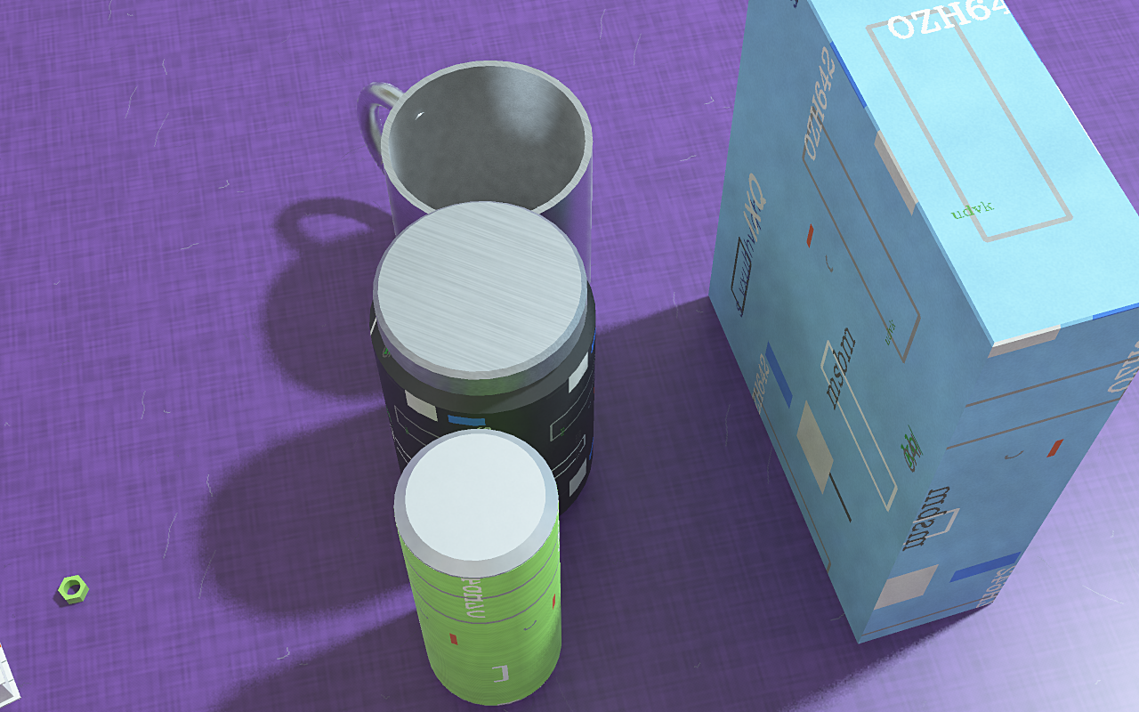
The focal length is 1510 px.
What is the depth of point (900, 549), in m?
0.518
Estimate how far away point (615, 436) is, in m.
0.645
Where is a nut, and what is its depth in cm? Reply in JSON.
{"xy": [70, 583], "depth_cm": 60.9}
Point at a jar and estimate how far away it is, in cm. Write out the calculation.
Pixel: (488, 335)
Edges: (375, 355), (594, 360)
Size in the image = √((594 − 375)² + (360 − 355)²) = 219 px
True size ≈ 7.8 cm
Depth = focal length × true size ÷ size in the image = 1510 × 7.8 ÷ 219 = 53.8 cm
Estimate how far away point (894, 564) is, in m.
0.529
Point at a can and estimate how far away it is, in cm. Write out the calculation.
Pixel: (483, 562)
Edges: (406, 569), (559, 565)
Size in the image = √((559 − 406)² + (569 − 565)²) = 153 px
True size ≈ 5.1 cm
Depth = focal length × true size ÷ size in the image = 1510 × 5.1 ÷ 153 = 50.3 cm
